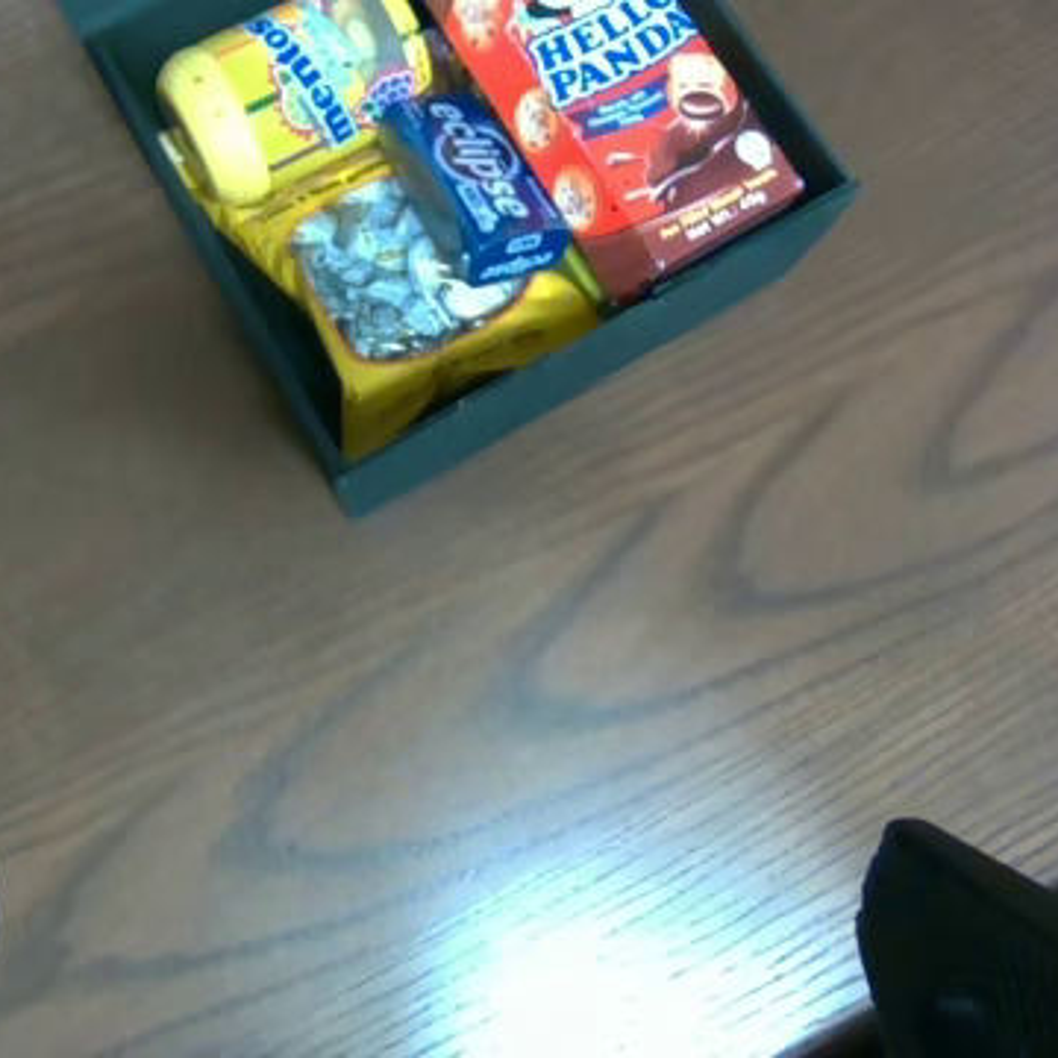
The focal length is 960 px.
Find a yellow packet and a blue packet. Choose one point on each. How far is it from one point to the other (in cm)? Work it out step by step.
Yellow packet: pixel (424, 333), depth ~ 34.3 cm
Blue packet: pixel (477, 192), depth ~ 33.2 cm
Gap across the image ~ 5.0 cm
Depth gap = 34.3 - 33.2 = 1.1 cm
Total distance = sqrt(gap across the image**2 + depth gap**2) = sqrt(5.0**2 + 1.1**2) = 5.1 cm
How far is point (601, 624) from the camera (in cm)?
36.9
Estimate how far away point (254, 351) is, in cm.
38.7
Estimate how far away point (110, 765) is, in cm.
36.2
